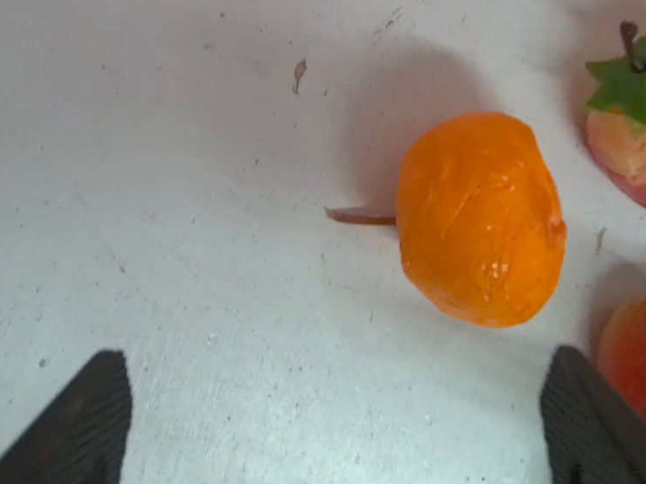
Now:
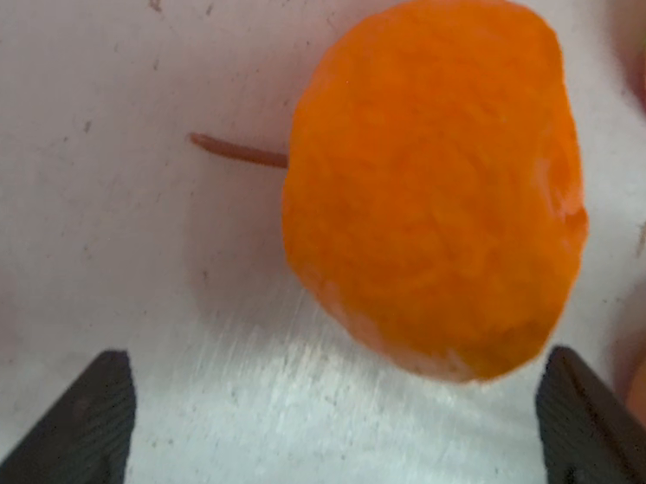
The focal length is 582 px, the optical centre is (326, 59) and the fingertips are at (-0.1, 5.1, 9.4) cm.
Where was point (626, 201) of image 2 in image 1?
[586, 217]
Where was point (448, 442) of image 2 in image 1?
[478, 381]
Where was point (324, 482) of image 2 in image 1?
[397, 405]
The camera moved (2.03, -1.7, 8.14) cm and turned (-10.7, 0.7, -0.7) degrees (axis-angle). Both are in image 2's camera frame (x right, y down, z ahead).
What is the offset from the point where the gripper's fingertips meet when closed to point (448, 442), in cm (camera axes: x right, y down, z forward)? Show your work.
Match in image 1: (478, 381)
Lens distortion: small
With the camera's turn undone = (478, 381) rotated by (10.7, -0.7, 0.7) degrees = (456, 252)
Shift in y = 252 − 442 = -190 px
Pixels from centre = 252 − 59 = 193 px
Depth = (focal length × move down − pixels from centre × move ahead) / shift = (582 × (-1.7) − 193 × 8.14) / (-190) = (-989.4 − 1571.02) / (-190) = -2560.42 / (-190) = 13.5 cm
Right of the camera ≈ 2.8 cm
Down from the camera ≈ 8.3 cm
From the fingertips = (right, down, depth) − fingertips = (2.8, 8.3, 13.5) − (-0.1, 5.1, 9.4) = (2.9, 3.2, 4.1) cm
If I closed now, would that point be between the fingertips? no
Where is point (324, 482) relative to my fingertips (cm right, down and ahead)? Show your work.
Match in image 1: (397, 405)
Lens distortion: small
With the camera's turn undone = (397, 405) rotated by (10.7, -0.7, 0.7) degrees = (381, 272)
Shift in y = 272 − 482 = -210 px
Pixels from centre = 272 − 59 = 213 px
Depth = (focal length × move down − pixels from centre × move ahead) / shift = (582 × (-1.7) − 213 × 8.14) / (-210) = (-989.4 − 1733.82) / (-210) = -2723.22 / (-210) = 13.0 cm
Right of the camera ≈ -0.1 cm
Down from the camera ≈ 8.9 cm
From the fingertips = (right, down, depth) − fingertips = (-0.1, 8.9, 13.0) − (-0.1, 5.1, 9.4) = (0.0, 3.8, 3.6) cm
If I closed now, would that point be between the fingertips? no
